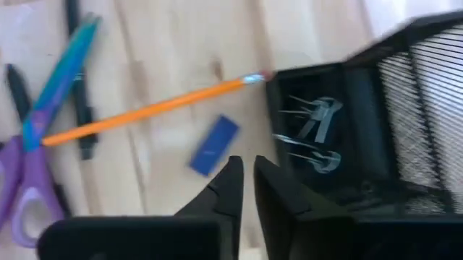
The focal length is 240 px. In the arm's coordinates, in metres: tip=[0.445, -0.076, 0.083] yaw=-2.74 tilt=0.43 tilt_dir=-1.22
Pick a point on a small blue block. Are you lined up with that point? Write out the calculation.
Small blue block: pixel (213, 144)
Going straight down, the gripper lands at: (240, 159)
Error right in the image ≈ -0.023 m
Error up in the image ≈ 0.012 m
Image right, in the arm's axes = (cos(yaw), sin(yaw)) = (cos(-2.74), sin(-2.74)) = (-0.920, -0.391)
Image up, in the arm's axes = (-sin(yaw), cos(yaw)) = (0.391, -0.920)
Move = error right * image right + error up * image up = -0.023 * (-0.920, -0.391) + 0.012 * (0.391, -0.920) = (0.026, -0.002) m
New position = tip + move = (0.445, -0.076) + (0.026, -0.002) = (0.471, -0.078) m
Length of the move = sqrt(0.026^2 + (-0.002)^2) = 0.026 m
Lined up (within 0.02 m)? 0.026 >= 0.02, so no
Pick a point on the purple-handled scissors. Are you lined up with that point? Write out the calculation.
Purple-handled scissors: pixel (36, 144)
Going straight down, the gripper lands at: (240, 159)
Error right in the image ≈ -0.158 m
Error up in the image ≈ 0.012 m
Image right, in the arm's axes = (cos(yaw), sin(yaw)) = (cos(-2.74), sin(-2.74)) = (-0.920, -0.391)
Image up, in the arm's axes = (-sin(yaw), cos(yaw)) = (0.391, -0.920)
Move = error right * image right + error up * image up = -0.158 * (-0.920, -0.391) + 0.012 * (0.391, -0.920) = (0.150, 0.051) m
New position = tip + move = (0.445, -0.076) + (0.150, 0.051) = (0.595, -0.025) m
Length of the move = sqrt(0.150^2 + 0.051^2) = 0.158 m
Lined up (within 0.02 m)? 0.158 >= 0.02, so no
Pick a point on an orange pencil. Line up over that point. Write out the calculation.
Orange pencil: pixel (145, 112)
Going straight down, the gripper lands at: (240, 159)
Error right in the image ≈ -0.080 m
Error up in the image ≈ 0.039 m
Image right, in the arm's axes = (cos(yaw), sin(yaw)) = (cos(-2.74), sin(-2.74)) = (-0.920, -0.391)
Image up, in the arm's axes = (-sin(yaw), cos(yaw)) = (0.391, -0.920)
Move = error right * image right + error up * image up = -0.080 * (-0.920, -0.391) + 0.039 * (0.391, -0.920) = (0.089, -0.005) m
New position = tip + move = (0.445, -0.076) + (0.089, -0.005) = (0.534, -0.081) m
Length of the move = sqrt(0.089^2 + (-0.005)^2) = 0.089 m
Lined up to begin with (within 0.02 m)? 0.089 >= 0.02, so no
